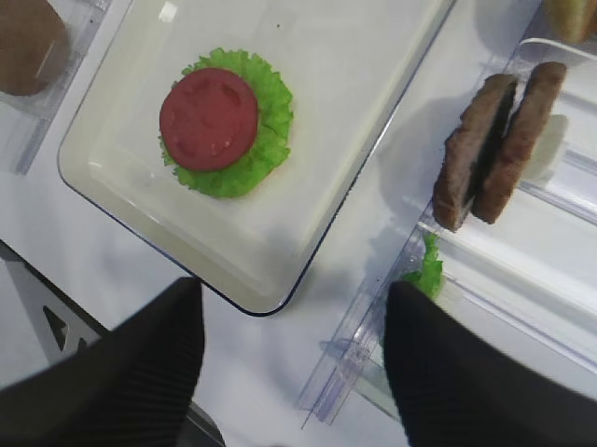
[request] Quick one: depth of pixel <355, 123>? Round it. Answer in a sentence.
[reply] Looking through the camera, pixel <355, 123> is about 13 inches away.
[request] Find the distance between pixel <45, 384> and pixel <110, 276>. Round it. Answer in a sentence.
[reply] The estimated distance from pixel <110, 276> to pixel <45, 384> is 14 inches.
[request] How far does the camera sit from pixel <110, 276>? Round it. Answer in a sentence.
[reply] From the lens, pixel <110, 276> is about 16 inches away.
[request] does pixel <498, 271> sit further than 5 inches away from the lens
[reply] yes
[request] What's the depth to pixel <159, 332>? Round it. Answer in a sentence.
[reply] From the viewpoint of this photo, pixel <159, 332> is 3 inches away.
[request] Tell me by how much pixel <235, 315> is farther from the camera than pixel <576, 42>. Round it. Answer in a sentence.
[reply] The distance from the camera to pixel <235, 315> minus the distance to pixel <576, 42> comes out to 4 inches.
